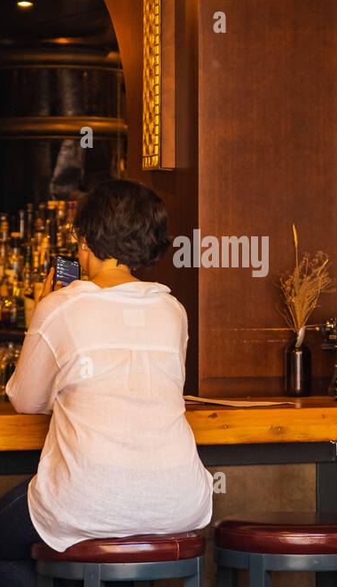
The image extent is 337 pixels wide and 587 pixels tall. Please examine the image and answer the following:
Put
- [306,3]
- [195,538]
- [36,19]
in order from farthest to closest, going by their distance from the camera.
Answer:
[36,19] > [306,3] > [195,538]

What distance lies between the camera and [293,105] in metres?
4.95

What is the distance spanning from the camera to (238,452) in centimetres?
418

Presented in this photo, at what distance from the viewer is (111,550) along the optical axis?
3.32 m

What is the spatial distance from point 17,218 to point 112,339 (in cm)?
416

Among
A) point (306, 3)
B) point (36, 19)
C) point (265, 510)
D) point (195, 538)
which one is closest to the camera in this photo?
point (195, 538)

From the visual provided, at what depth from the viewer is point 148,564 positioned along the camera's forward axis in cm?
333

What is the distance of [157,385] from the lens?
3.46 meters

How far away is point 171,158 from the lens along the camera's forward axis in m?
4.95

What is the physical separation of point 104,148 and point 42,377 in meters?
3.93

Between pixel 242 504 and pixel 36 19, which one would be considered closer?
pixel 242 504

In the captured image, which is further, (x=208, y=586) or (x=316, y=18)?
(x=316, y=18)

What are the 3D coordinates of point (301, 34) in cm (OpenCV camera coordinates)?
(43, -85, 496)

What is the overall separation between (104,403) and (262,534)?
0.50 m

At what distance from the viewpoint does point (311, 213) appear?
4.98 metres

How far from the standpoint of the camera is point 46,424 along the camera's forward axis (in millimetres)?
3872

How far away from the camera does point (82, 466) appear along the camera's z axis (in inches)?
133

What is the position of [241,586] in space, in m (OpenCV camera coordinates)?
(0.20, 0.82, 4.24)

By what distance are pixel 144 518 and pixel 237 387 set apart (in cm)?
150

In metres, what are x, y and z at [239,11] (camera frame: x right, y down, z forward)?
(0.23, -0.90, 4.88)

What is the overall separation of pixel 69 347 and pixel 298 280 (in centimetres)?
152

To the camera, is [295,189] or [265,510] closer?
[265,510]

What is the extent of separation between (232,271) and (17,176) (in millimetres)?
2849
